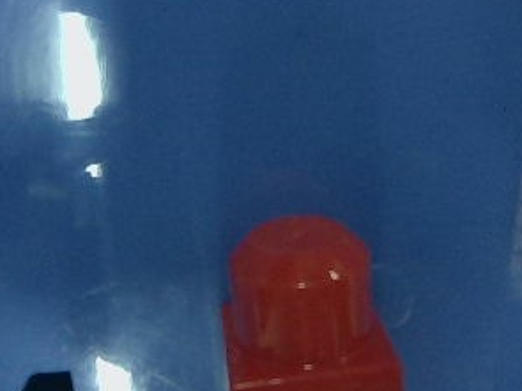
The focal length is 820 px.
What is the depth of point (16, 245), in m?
0.157
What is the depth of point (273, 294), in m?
0.143
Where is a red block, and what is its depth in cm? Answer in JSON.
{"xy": [307, 375], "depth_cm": 14.1}
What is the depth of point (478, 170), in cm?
16.7
